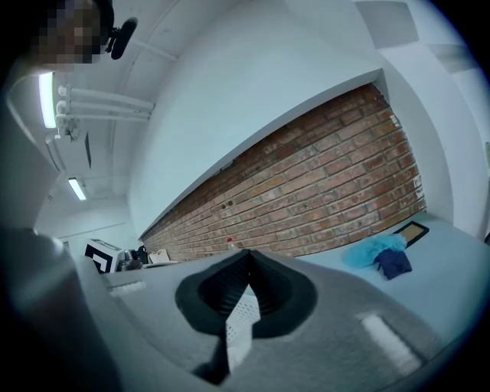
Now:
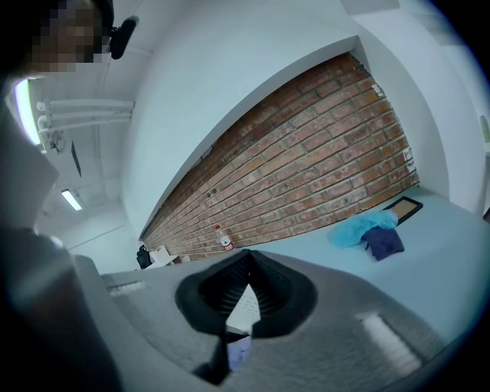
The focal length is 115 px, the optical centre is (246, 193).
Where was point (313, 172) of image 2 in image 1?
[332, 195]
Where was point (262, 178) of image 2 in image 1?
[282, 196]
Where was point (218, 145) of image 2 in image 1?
[240, 159]
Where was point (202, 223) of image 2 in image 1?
[212, 233]
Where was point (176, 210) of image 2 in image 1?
[185, 216]
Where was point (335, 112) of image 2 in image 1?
[356, 140]
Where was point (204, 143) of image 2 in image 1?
[228, 156]
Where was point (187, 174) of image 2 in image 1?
[203, 184]
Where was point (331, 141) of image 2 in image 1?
[351, 167]
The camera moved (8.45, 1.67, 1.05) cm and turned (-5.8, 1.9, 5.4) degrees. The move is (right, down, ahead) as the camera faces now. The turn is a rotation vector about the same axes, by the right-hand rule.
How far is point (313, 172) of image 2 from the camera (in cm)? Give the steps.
Same point in image 1: (332, 195)
Lens distortion: too large to triangulate
Depth ~ 46.5 cm
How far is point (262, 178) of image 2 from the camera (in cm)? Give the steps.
Same point in image 1: (282, 196)
Lens distortion: small
With the camera's turn undone = (282, 196) rotated by (5.8, -1.9, -5.4) degrees = (278, 181)
Shift in x = 278 - 262 = 16 px
Pixels from centre = 278 - 246 = 32 px
Depth = (focal length * move right - pixels from centre * move ahead) / shift = (115 * 8.45 - 32 * 1.05) / 16 = (971.75 - 33.6) / 16 = 938.15 / 16 = 58.6 cm
